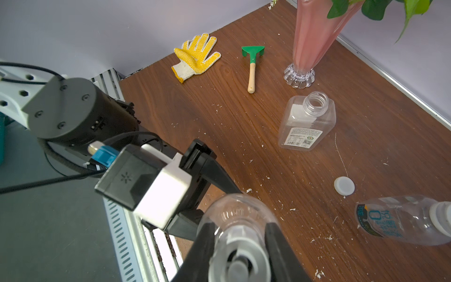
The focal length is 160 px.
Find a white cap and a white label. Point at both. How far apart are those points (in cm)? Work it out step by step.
White cap: pixel (345, 187), depth ≈ 37.3 cm
White label: pixel (303, 137), depth ≈ 34.8 cm
Gap in the image plane ≈ 15.5 cm
Depth gap = 37.3 - 34.8 = 2.5 cm
Straight-line distance = √(gap in the image plane² + depth gap²) = √(15.5² + 2.5²) = 15.7 cm
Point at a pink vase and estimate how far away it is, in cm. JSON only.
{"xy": [318, 29], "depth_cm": 32.7}
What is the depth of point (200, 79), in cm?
52.4
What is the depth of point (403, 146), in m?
0.404
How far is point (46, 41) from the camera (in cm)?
43.2
